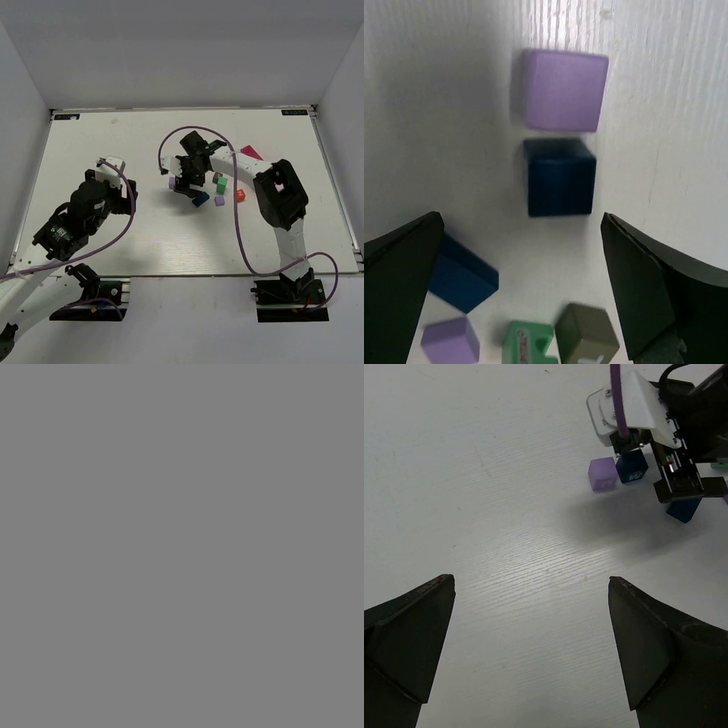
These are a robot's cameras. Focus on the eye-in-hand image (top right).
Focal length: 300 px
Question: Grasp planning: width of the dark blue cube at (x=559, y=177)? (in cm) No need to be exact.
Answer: I'd put it at 3 centimetres.

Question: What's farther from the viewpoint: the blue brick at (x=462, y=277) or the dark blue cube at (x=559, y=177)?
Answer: The blue brick is the farther one.

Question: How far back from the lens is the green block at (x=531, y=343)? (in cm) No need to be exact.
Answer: Estimated at 19 centimetres.

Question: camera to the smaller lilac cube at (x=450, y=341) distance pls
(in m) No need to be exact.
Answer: Roughly 0.19 metres.

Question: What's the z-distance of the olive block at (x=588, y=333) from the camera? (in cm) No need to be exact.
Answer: The depth is 18 centimetres.

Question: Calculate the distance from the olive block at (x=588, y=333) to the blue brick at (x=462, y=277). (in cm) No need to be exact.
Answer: I'd say 9 centimetres.

